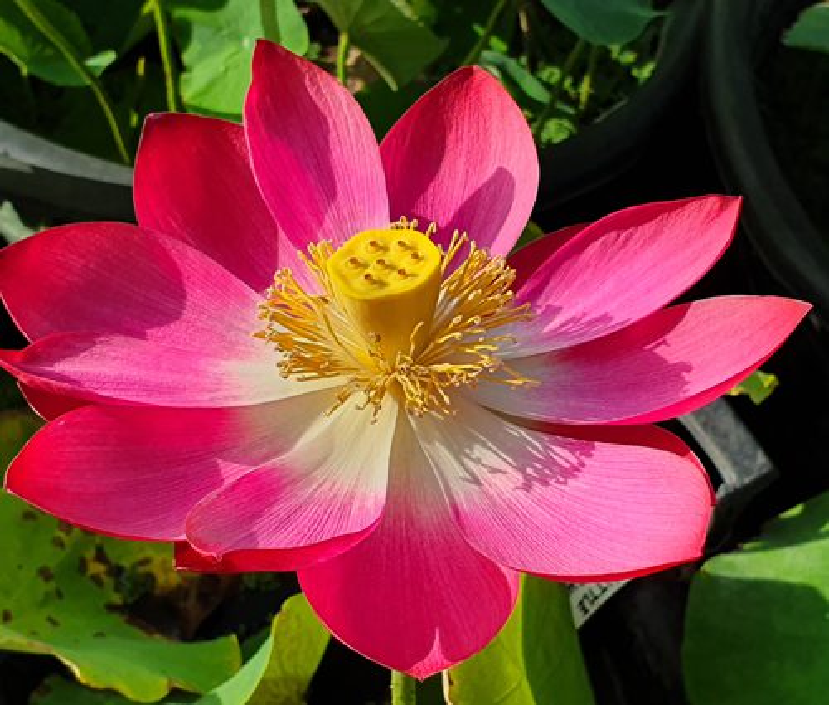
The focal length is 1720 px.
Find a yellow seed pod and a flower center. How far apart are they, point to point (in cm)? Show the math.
Yellow seed pod: at (388, 284), depth ≈ 38.8 cm
Flower center: at (395, 319), depth ≈ 39.9 cm
Offset in the image plane ≈ 0.8 cm
Depth offset = 39.9 - 38.8 = 1.1 cm
Straight-line distance = sqrt(offset in the image plane^2 + depth offset^2) = sqrt(0.8^2 + 1.1^2) = 1.4 cm
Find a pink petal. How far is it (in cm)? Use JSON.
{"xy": [654, 364], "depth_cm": 40.3}
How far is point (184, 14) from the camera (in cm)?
55.1
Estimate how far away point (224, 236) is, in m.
0.42
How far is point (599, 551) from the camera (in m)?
0.37
